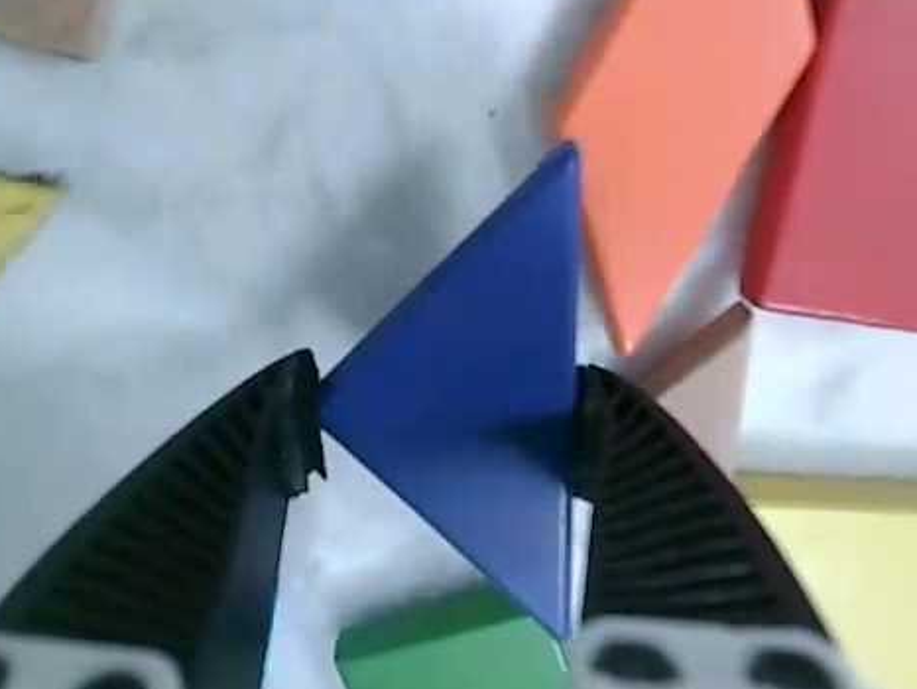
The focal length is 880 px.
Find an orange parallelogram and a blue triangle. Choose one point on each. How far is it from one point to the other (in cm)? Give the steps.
Orange parallelogram: pixel (689, 65), depth ≈ 11.3 cm
Blue triangle: pixel (473, 382), depth ≈ 11.1 cm
Difference in the image plane ≈ 4.9 cm
Depth difference = 11.3 − 11.1 = 0.2 cm
Total distance = √(difference in the image plane² + depth difference²) = √(4.9² + 0.2²) = 4.9 cm
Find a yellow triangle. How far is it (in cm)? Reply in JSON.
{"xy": [876, 579], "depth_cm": 12.9}
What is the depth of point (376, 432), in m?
0.114
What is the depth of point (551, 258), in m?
0.105
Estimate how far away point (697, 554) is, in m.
0.088
